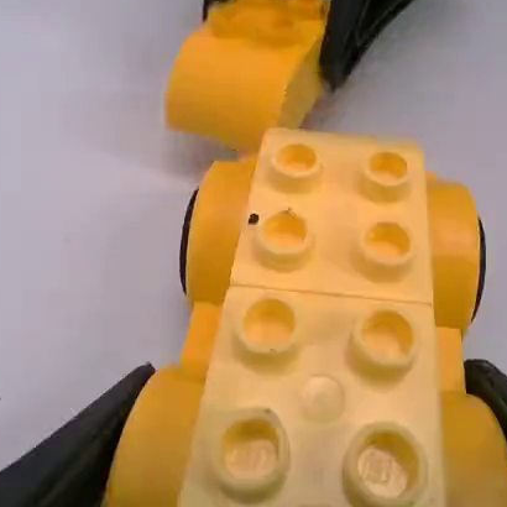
From the hand's current position, the curved yellow block near 244,73 is to the left.
In the gripper's forward direction, the gap from the tips to the curved yellow block near 244,73 measures 52mm.
